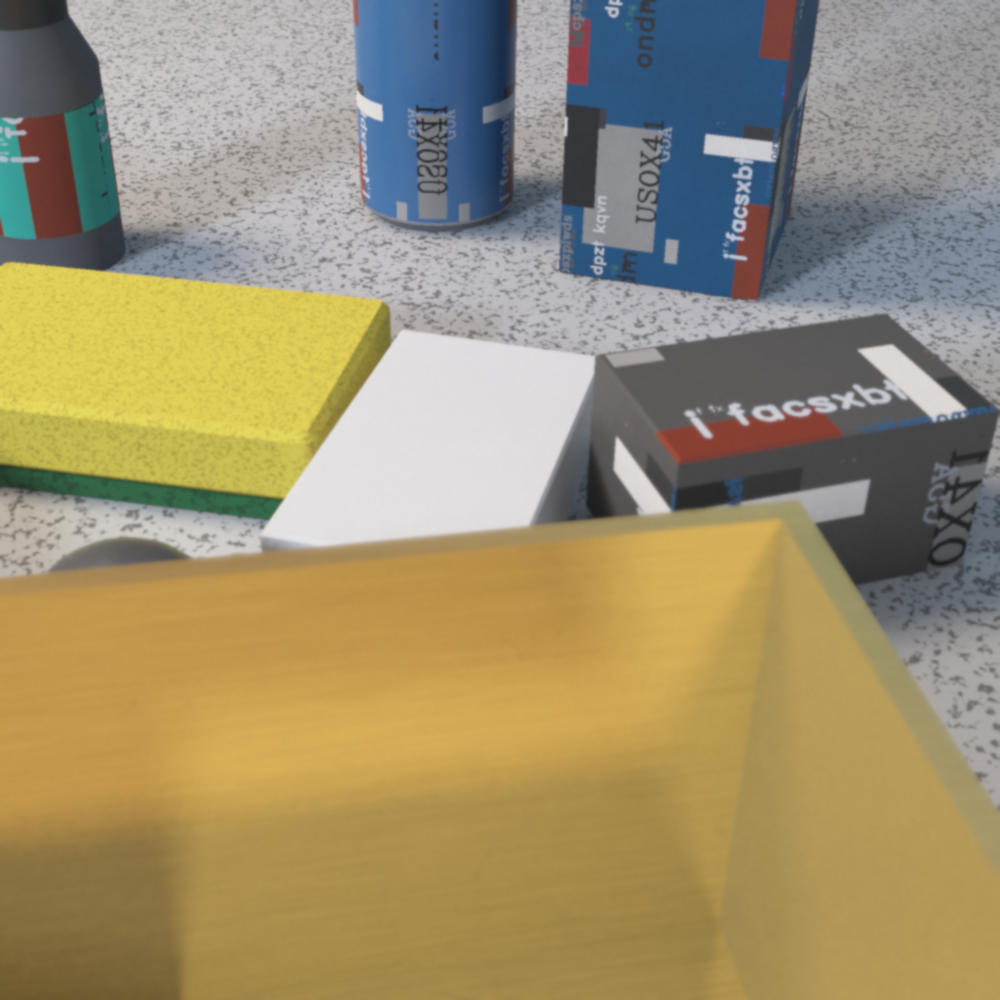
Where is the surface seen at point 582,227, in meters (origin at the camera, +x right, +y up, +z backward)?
(0.026, 0.085, -0.443)

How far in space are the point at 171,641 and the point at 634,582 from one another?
0.204ft

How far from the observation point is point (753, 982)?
223mm

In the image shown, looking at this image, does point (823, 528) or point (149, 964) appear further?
point (823, 528)

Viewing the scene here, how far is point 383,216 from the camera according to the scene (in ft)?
1.572

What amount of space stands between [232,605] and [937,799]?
8.9 centimetres

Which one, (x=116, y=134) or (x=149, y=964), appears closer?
(x=149, y=964)

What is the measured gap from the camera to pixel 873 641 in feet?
0.562

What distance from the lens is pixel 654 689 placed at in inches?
8.10

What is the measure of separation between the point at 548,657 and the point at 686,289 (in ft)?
0.870

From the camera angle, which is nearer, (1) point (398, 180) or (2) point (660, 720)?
(2) point (660, 720)

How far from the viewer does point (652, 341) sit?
417 millimetres

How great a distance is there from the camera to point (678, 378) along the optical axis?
0.312 m

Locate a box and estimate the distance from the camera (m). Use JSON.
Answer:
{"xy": [799, 436], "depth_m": 0.293}

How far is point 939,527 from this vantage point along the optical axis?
319 mm

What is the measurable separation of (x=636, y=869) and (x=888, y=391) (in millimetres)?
132

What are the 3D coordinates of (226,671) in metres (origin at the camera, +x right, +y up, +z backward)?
(-0.036, -0.023, -0.189)

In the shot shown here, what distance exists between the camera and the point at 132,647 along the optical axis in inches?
7.24
